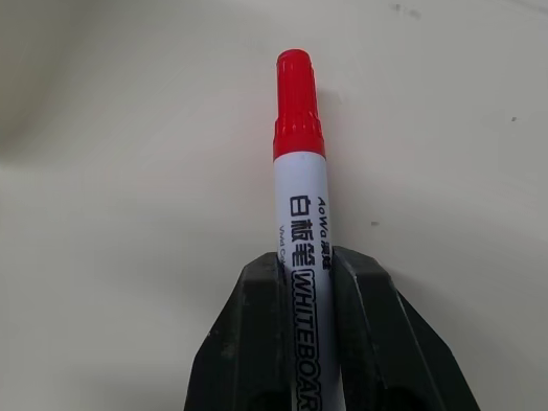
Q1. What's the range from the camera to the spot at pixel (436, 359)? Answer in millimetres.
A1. ~64 millimeters

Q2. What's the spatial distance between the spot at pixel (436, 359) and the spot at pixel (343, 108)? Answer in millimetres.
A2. ~88 millimeters

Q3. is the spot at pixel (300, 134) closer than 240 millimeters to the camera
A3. yes

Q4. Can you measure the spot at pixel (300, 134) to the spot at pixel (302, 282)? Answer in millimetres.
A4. ~37 millimeters

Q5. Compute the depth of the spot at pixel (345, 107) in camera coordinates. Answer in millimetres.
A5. ~133 millimeters

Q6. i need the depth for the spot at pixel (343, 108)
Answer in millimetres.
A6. ~132 millimeters

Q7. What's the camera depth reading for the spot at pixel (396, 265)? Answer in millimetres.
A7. ~120 millimeters

